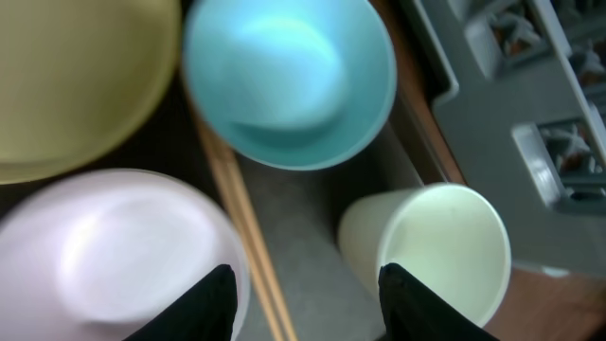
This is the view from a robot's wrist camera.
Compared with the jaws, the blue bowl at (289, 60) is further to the left in the image.
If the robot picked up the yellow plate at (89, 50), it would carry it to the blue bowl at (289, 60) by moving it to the right in the frame.
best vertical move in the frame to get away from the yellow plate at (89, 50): down
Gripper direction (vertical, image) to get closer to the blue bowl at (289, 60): up.
